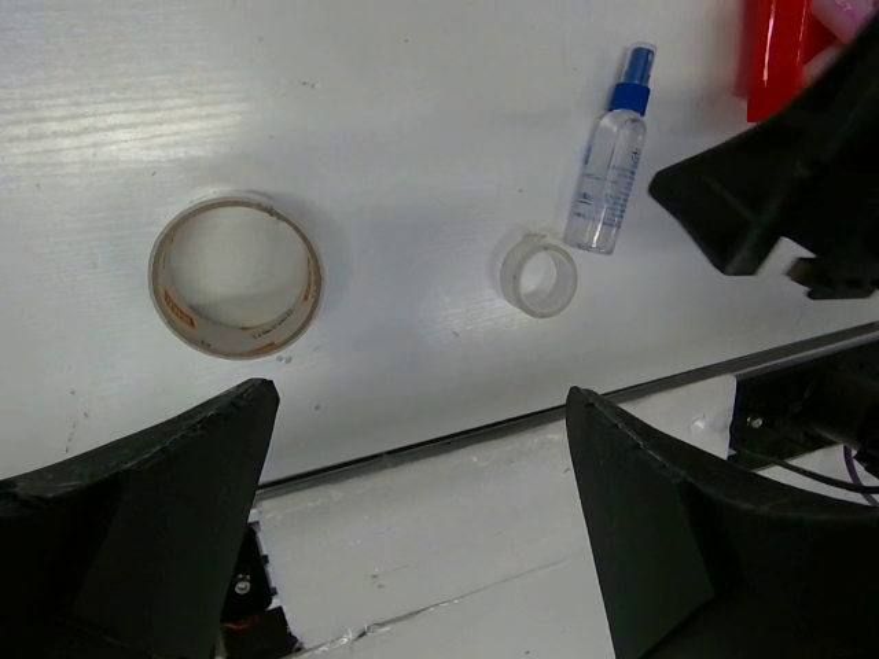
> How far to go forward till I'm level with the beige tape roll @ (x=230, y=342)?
About 10.1 cm.
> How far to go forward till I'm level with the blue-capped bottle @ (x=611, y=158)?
About 22.8 cm.
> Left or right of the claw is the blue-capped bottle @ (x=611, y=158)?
Right.
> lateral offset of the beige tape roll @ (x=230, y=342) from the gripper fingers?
Left by 11.0 cm.
